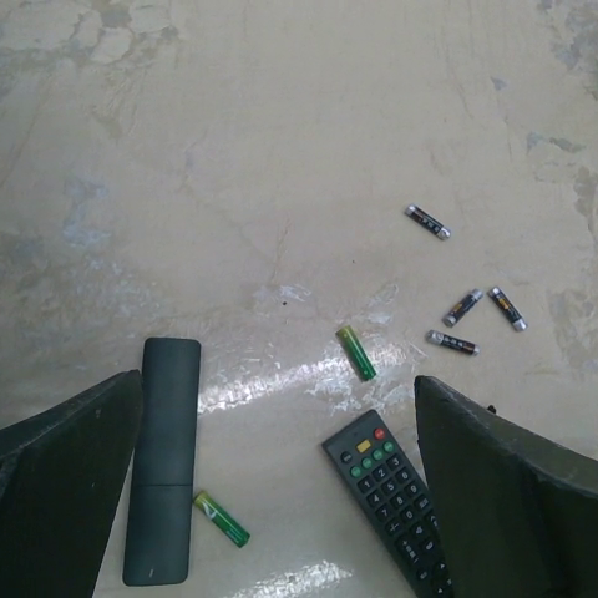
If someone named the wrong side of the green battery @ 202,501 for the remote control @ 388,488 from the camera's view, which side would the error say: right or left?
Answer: left
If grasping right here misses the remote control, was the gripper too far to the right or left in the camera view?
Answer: left
